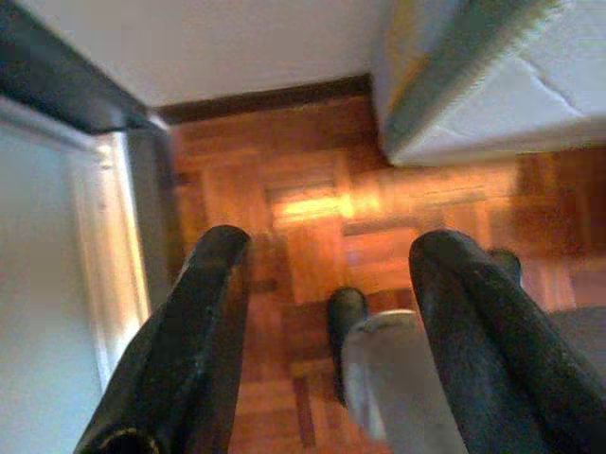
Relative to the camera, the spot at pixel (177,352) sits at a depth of 0.059m.
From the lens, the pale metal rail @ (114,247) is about 0.584m away.
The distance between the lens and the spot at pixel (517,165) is 0.650m.
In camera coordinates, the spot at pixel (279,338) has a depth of 0.661m.
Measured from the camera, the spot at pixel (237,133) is 0.659m away.
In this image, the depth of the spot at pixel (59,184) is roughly 0.518m.
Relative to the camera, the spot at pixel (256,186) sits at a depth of 0.662m.
